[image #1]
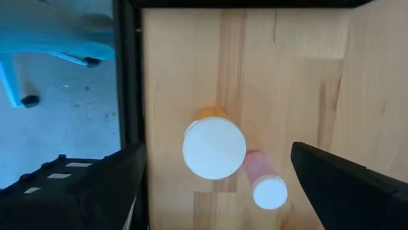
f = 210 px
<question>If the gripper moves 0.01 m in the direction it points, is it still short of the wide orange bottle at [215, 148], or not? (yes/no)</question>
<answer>Yes</answer>
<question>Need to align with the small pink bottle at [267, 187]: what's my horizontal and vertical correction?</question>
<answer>0.038 m right, 0.052 m down</answer>
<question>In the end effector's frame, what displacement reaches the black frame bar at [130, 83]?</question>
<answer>0.085 m left, 0.011 m up, 0.107 m forward</answer>
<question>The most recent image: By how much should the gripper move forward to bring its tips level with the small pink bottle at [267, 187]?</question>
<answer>0.031 m</answer>
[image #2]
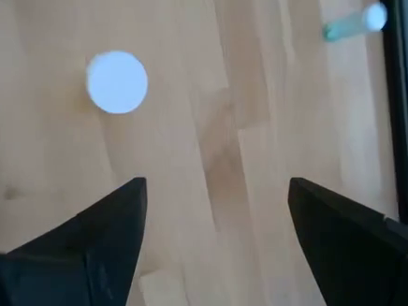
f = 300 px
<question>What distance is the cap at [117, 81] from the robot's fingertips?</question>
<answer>0.137 m</answer>
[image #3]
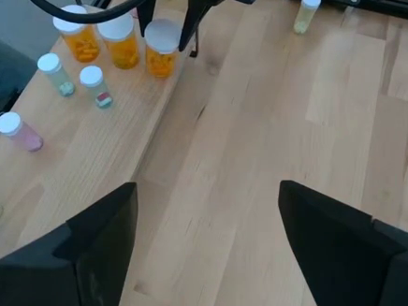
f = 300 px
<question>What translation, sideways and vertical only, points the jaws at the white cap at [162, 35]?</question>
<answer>0.040 m left, 0.050 m up</answer>
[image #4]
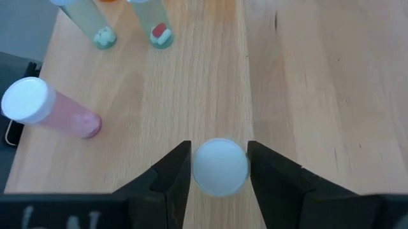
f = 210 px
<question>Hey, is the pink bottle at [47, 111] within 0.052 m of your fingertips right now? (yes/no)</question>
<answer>No</answer>
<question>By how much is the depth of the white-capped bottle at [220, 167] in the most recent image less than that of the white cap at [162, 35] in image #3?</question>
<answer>0.262 m</answer>
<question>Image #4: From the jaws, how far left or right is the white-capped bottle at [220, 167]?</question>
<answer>0.003 m left</answer>
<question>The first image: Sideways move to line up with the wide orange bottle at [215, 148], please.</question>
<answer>0.003 m left</answer>
